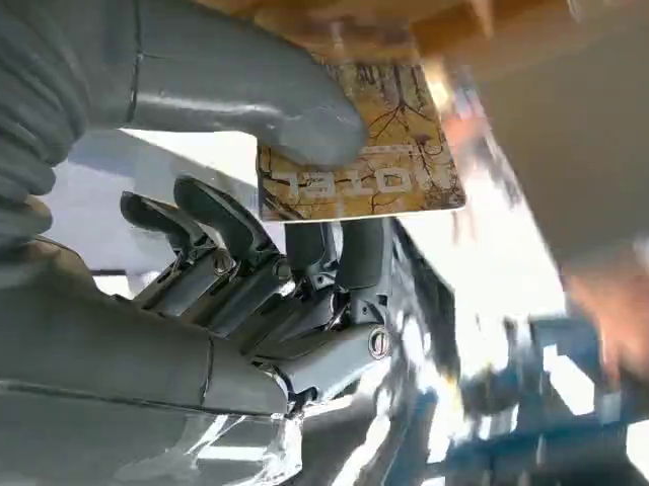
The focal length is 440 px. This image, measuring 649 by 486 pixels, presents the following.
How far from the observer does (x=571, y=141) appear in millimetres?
310

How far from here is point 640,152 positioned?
0.953 ft

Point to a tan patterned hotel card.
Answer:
(369, 161)

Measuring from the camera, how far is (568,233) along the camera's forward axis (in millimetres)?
297

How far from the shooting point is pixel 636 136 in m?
0.294

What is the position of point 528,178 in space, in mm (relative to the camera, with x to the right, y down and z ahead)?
(152, -48, 316)

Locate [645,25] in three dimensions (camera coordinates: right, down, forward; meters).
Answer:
(0.237, -0.161, 0.306)

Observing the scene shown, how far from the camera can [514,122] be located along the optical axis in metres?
0.329

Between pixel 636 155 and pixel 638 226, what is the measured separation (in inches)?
2.03

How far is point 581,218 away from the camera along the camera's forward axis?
0.971 ft

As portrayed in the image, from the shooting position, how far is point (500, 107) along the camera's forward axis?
335mm

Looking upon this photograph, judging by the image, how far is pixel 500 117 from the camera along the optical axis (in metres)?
0.334

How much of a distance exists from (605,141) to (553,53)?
83 mm
